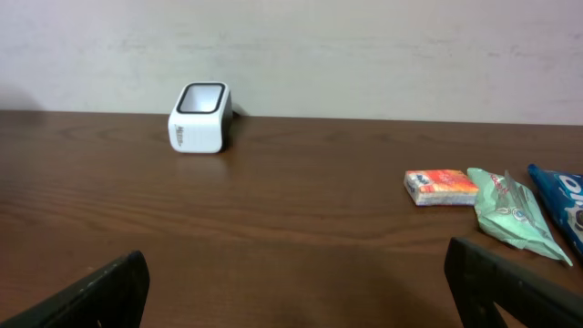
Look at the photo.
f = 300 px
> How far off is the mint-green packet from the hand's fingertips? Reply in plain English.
Around 315 mm to the mint-green packet.
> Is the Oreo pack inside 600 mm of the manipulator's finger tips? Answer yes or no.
yes
